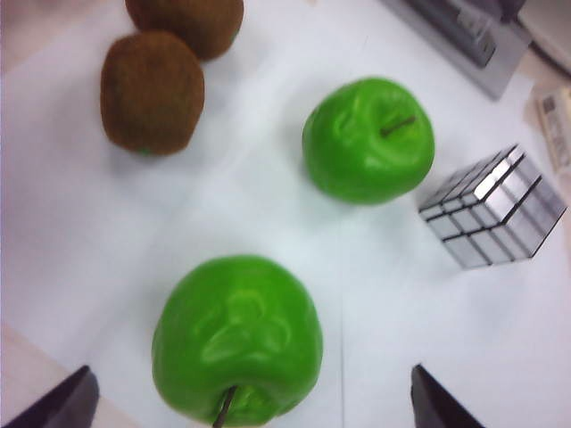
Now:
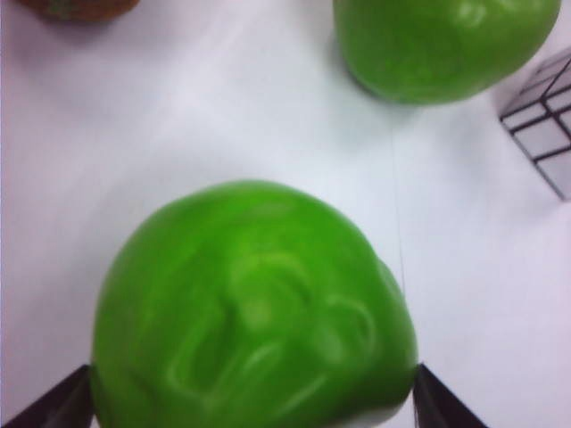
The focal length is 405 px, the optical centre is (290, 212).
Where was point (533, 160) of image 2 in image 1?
[442, 240]
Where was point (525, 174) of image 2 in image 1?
[435, 249]
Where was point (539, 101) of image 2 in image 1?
[439, 203]
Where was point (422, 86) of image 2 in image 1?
[351, 198]
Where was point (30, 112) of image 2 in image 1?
[119, 204]
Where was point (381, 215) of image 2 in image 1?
[330, 273]
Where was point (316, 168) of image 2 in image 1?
[288, 241]
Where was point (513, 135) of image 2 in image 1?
[428, 222]
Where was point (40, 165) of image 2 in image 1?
[123, 236]
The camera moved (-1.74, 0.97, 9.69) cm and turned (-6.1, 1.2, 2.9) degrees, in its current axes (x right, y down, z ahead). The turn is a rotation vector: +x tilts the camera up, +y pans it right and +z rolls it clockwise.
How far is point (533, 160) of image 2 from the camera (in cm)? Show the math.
Match in image 1: (442, 240)
Lens distortion: small
Corrected for the turn = (442, 240) rotated by (6.1, -1.2, -2.9) degrees = (432, 189)
Disparity in x = 432 - 533 = -101 px
Pixels from centre = 432 - 290 = 142 px
Depth = (focal length * move right - pixels from centre * move ahead) / disparity = (405 * (-1.74) - 142 * 9.69) / (-101) = (-704.7 - 1375.98) / (-101) = -2080.68 / (-101) = 20.6 cm
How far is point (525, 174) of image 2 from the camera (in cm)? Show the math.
Match in image 1: (435, 249)
Lens distortion: small
Corrected for the turn = (435, 249) rotated by (6.1, -1.2, -2.9) degrees = (426, 199)
Disparity in x = 426 - 525 = -99 px
Pixels from centre = 426 - 290 = 136 px
Depth = (focal length * move right - pixels from centre * move ahead) / disparity = (405 * (-1.74) - 136 * 9.69) / (-99) = (-704.7 - 1317.84) / (-99) = -2022.54 / (-99) = 20.4 cm
